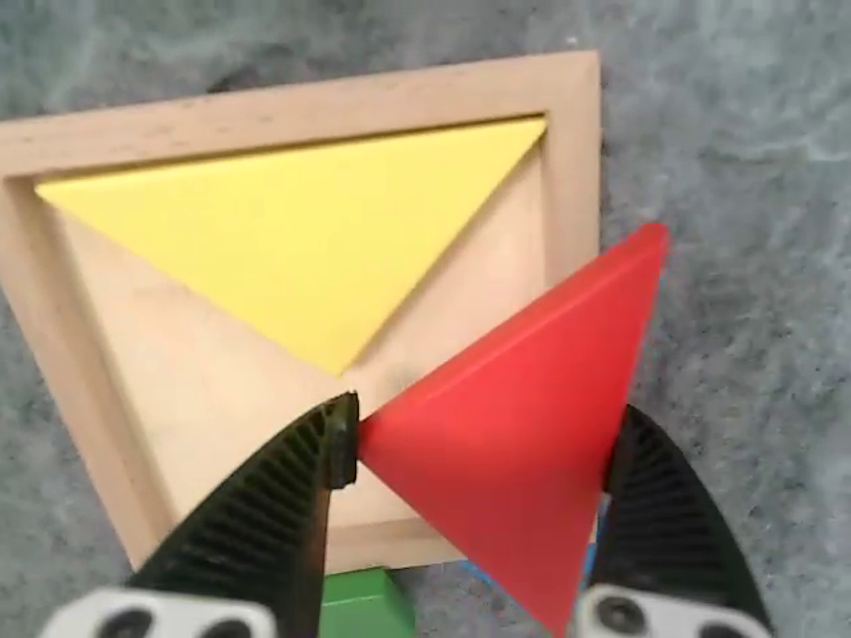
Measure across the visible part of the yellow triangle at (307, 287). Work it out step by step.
True size ≈ 4.9 cm
Opposite edges: (289, 148), (318, 366)
Size in pixels = √((318 - 289)² + (366 - 148)²) = 220 px
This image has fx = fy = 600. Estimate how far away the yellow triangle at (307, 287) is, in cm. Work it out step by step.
Depth = focal length · true size / size in pixels = 600 · 4.9 / 220 = 13.4 cm
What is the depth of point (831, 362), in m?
0.17
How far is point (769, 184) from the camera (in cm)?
14.3
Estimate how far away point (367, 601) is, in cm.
17.2
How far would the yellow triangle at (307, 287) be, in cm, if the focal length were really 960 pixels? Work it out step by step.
Depth = focal length · true size / size in pixels = 960 · 4.9 / 220 = 21.4 cm
